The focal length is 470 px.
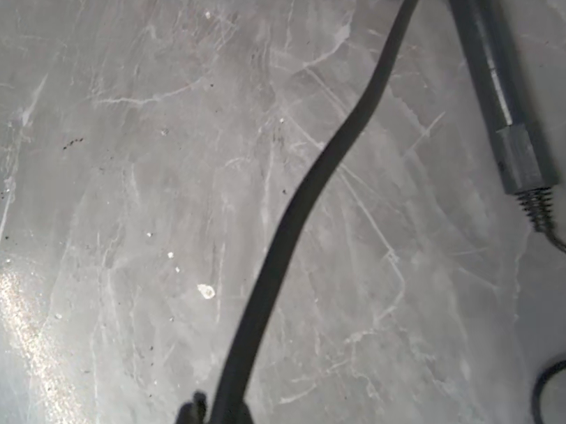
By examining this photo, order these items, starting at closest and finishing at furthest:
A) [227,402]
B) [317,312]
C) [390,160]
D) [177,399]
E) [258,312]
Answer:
1. [227,402]
2. [258,312]
3. [177,399]
4. [317,312]
5. [390,160]

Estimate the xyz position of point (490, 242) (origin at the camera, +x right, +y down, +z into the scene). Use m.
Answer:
(0.149, 0.019, 0.386)

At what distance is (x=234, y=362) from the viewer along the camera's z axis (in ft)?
0.331

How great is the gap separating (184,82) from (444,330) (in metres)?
0.261

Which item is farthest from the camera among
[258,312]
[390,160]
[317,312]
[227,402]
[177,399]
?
[390,160]

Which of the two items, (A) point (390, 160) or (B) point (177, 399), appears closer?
(B) point (177, 399)

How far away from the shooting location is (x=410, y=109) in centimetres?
39.6

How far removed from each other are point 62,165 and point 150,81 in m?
0.097

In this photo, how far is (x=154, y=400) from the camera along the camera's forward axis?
0.334 metres

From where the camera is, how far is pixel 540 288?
385 millimetres

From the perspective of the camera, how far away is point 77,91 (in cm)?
36.2

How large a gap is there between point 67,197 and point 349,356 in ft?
0.778

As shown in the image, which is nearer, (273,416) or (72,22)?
(273,416)

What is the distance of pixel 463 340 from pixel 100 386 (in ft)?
0.848

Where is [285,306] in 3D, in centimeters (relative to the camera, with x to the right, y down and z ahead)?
(0.0, 6.3, 35.7)

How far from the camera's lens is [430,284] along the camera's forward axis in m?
0.374

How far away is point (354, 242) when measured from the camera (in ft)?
1.220

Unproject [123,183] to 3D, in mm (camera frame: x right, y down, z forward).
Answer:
(-126, -21, 355)

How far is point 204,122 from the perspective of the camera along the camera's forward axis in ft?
1.220

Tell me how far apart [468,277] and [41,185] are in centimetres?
32.9

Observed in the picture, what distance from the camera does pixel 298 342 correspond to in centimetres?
35.4

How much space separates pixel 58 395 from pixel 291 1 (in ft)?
1.130

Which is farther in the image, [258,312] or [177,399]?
[177,399]
